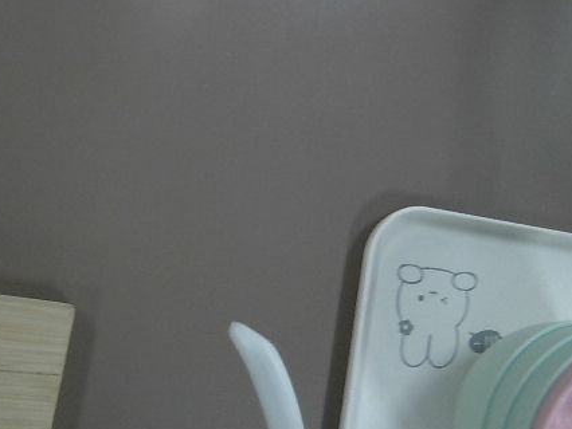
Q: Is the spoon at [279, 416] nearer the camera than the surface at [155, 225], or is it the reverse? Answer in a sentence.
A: Of the spoon at [279, 416] and the surface at [155, 225], nearest the camera position is the spoon at [279, 416].
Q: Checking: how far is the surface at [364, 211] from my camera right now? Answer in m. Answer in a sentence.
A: In this image, the depth of the surface at [364, 211] is roughly 0.396 meters.
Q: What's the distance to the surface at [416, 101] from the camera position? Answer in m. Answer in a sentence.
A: Measured from the camera, the surface at [416, 101] is 0.413 meters away.
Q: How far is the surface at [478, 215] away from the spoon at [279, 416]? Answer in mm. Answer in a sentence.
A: The surface at [478, 215] and the spoon at [279, 416] sit about 306 millimeters from each other.
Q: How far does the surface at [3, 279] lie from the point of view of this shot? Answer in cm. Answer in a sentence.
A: The surface at [3, 279] sits 31.5 centimeters from the camera.
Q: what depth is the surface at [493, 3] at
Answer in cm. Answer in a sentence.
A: The range from the camera to the surface at [493, 3] is 43.7 centimeters.
